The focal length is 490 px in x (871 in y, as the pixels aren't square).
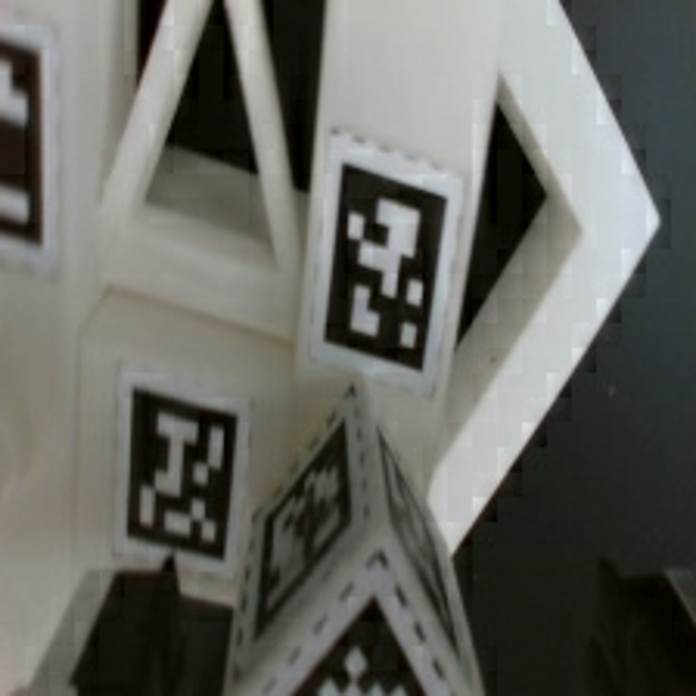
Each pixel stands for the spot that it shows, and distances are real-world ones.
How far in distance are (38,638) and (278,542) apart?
56 millimetres

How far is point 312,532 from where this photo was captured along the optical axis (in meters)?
0.08

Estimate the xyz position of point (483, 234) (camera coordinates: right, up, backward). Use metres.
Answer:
(0.051, 0.024, -0.193)

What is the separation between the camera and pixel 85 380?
9.4 centimetres

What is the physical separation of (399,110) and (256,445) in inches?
1.81

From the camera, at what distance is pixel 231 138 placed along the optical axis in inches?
7.09

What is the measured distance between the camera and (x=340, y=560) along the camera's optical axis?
0.07m

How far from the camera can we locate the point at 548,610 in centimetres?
23.4

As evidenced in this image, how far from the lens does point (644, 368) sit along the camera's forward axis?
0.21 meters

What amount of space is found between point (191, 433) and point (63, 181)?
34 millimetres

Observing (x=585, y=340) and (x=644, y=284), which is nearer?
(x=585, y=340)

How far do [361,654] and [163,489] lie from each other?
49mm

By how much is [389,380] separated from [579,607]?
0.18 m

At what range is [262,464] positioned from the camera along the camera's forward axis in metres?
0.10

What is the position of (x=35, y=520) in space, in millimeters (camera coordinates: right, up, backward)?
(-63, -20, -97)

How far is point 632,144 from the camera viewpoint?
18.8 centimetres

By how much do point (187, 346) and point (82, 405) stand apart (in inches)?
0.81

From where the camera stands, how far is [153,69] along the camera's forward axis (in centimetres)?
9.1

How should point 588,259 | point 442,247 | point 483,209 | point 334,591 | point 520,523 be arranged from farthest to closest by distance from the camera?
point 520,523 > point 483,209 > point 588,259 > point 442,247 > point 334,591

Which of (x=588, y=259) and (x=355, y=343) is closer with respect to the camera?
(x=355, y=343)

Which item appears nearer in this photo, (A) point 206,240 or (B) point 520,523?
(A) point 206,240

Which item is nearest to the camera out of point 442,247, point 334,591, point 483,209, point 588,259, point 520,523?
point 334,591

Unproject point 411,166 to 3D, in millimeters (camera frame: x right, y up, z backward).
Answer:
(11, 18, -89)
